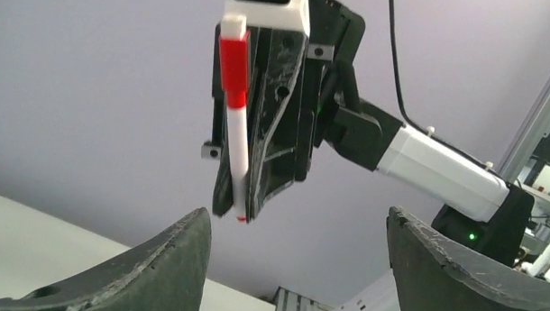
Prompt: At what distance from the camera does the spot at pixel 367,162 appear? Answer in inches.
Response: It's about 14.4 inches away.

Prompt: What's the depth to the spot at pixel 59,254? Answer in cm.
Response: Somewhere near 68.7 centimetres.

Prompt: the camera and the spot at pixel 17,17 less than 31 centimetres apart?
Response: Nope

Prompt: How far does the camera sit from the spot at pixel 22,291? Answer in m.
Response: It's roughly 0.585 metres from the lens.

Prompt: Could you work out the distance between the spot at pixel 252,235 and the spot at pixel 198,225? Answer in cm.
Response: 69.5 centimetres

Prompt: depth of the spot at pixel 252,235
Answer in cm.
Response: The camera is 81.1 centimetres from the spot at pixel 252,235.

